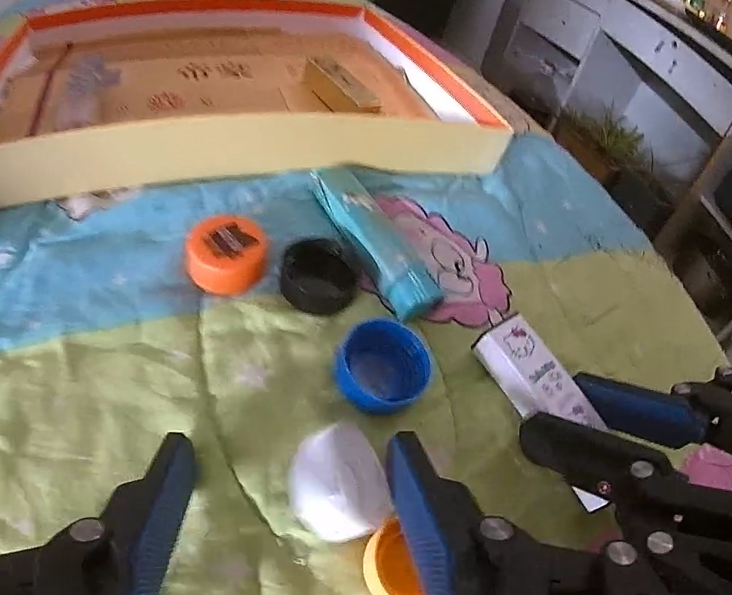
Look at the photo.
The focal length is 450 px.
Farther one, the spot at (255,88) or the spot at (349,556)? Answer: The spot at (255,88)
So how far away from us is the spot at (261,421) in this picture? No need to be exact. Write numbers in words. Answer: One hundred twenty-eight millimetres
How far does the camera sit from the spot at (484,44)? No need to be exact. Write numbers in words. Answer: One thousand nine hundred ninety-six millimetres
